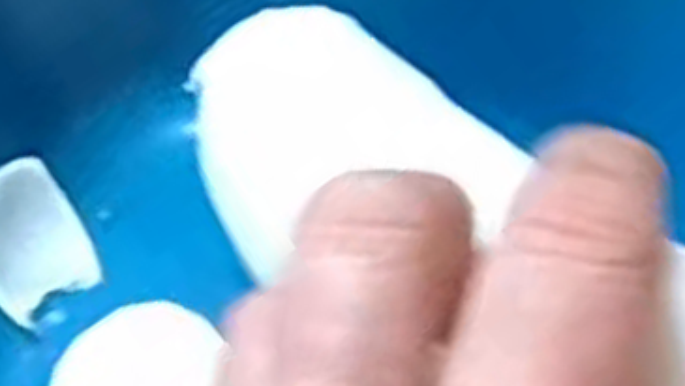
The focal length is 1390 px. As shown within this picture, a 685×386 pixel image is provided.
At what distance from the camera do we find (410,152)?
0.983 feet

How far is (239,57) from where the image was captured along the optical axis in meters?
0.34

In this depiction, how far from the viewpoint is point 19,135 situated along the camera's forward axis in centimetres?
36.5

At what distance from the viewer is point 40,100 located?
366 mm

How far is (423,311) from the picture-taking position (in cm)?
15.7

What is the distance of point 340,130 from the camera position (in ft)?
1.02

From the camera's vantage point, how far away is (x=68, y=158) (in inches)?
14.56

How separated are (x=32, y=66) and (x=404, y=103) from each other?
0.11 meters

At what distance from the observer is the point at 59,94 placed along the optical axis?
368 millimetres

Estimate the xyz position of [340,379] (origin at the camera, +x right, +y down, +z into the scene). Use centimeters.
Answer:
(0.0, 2.0, 15.1)

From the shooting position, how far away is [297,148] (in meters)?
0.31

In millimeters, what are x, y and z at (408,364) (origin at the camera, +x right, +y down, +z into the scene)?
(7, 19, 154)

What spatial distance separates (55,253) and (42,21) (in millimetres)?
60

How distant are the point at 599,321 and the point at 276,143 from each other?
17.4 cm

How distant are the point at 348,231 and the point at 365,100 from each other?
0.520 feet

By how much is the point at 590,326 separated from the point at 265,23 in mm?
208

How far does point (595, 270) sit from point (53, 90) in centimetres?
24.2

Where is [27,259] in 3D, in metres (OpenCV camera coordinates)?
(-0.079, 0.017, 0.352)
